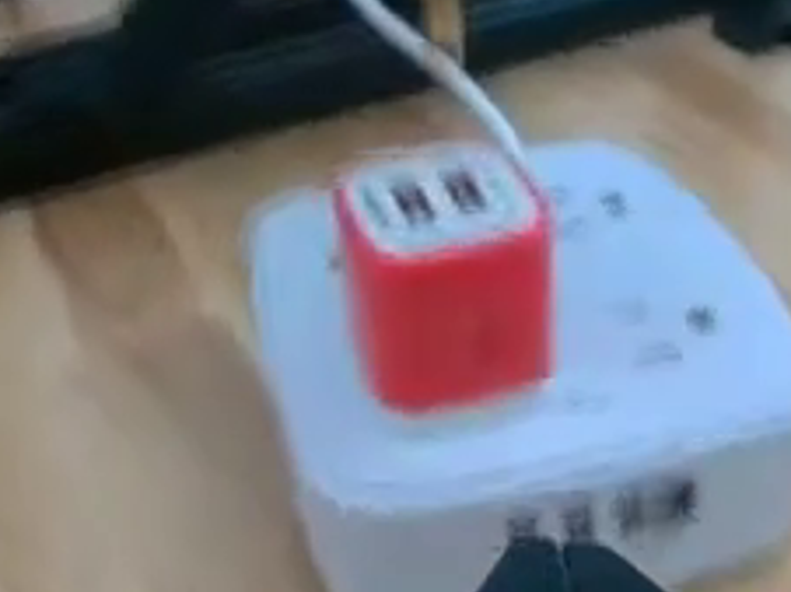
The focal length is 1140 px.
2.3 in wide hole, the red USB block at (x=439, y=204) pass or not yep
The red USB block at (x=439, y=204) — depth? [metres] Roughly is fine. 0.19 m
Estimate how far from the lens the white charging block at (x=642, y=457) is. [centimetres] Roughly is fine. 19 cm
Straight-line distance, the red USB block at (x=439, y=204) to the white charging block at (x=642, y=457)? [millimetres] 55 mm
